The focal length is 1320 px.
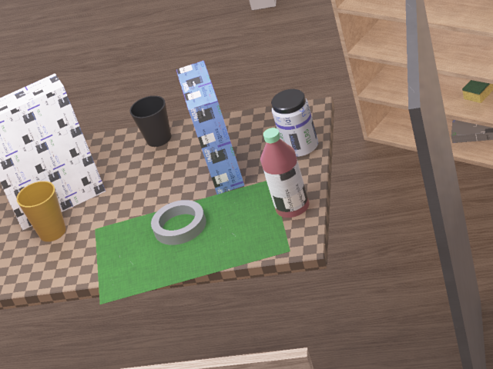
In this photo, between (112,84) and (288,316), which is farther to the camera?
(112,84)

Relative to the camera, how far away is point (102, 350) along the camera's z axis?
3.43 meters

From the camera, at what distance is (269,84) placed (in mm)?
4198

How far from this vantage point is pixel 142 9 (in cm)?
477.8

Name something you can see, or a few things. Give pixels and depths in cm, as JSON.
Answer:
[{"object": "bottle", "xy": [283, 176], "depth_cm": 251.7}, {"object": "cup", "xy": [152, 120], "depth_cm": 282.3}]

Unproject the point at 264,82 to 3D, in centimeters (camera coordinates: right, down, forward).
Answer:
(5.8, -32.7, 421.6)

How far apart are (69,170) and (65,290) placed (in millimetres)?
286

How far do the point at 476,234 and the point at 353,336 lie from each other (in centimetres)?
45.0

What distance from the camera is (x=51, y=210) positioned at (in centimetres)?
266.2

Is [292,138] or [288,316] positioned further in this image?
[288,316]

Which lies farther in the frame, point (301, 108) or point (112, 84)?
point (112, 84)

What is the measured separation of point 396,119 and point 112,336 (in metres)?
1.07

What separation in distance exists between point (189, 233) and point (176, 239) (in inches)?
1.07

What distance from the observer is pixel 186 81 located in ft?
8.66

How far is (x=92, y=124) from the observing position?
4.27m

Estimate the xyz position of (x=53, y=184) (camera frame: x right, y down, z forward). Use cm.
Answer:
(-39.2, 0.1, 267.7)

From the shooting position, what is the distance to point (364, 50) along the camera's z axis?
11.972 ft

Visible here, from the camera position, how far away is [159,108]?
288.3 cm
